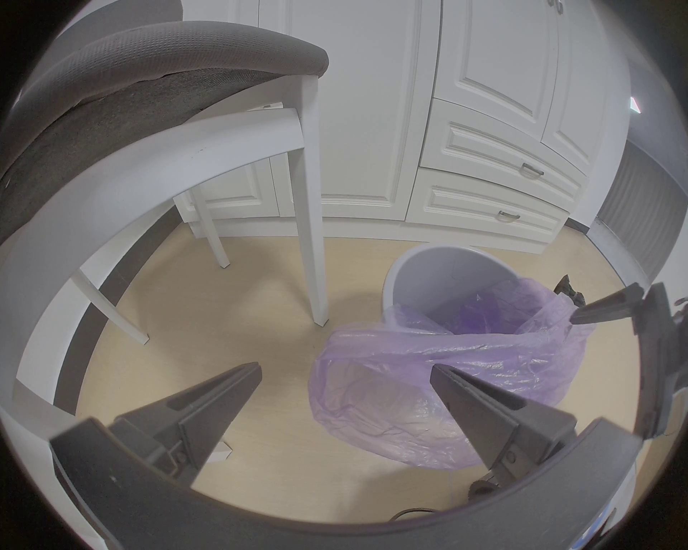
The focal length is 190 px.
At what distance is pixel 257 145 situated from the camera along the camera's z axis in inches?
4.39

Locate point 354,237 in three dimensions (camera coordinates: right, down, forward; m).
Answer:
(0.039, -0.132, 0.631)

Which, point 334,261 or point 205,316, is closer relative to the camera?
point 205,316

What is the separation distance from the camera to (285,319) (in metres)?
0.414

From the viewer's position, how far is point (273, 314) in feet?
1.380

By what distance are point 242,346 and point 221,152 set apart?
1.264 ft

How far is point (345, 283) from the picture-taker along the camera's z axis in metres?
0.496

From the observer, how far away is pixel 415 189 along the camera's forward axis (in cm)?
48.8

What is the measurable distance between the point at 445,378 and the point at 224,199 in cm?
67.5

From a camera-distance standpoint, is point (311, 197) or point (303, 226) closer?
point (311, 197)

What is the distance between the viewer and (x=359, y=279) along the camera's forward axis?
0.509 metres

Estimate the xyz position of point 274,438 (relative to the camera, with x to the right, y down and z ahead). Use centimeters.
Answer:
(-12.0, 28.5, 24.6)

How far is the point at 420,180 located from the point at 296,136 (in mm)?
441

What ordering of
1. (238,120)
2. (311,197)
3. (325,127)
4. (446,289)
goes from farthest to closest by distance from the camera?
(325,127)
(446,289)
(311,197)
(238,120)

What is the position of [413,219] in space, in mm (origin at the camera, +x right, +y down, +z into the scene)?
(228, -181, 563)

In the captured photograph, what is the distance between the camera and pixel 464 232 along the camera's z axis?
1.947 ft

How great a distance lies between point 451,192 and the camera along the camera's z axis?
485mm

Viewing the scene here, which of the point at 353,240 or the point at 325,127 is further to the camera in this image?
the point at 353,240

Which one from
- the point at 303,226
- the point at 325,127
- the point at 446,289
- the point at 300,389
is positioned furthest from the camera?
the point at 325,127

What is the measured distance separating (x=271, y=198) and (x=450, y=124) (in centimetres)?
53.5

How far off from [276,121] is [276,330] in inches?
15.11

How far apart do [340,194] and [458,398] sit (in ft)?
1.752

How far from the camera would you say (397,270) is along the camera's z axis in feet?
0.649
